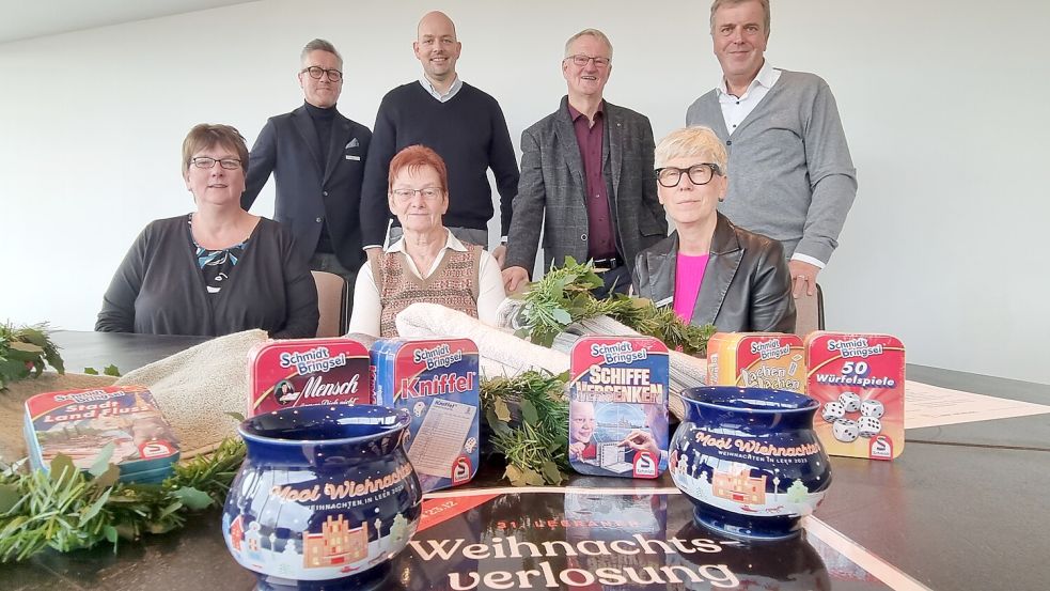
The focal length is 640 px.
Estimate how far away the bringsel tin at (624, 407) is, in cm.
68.3
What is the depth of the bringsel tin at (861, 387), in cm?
77.3
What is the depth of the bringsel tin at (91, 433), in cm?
57.0
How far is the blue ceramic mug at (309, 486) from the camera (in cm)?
42.5
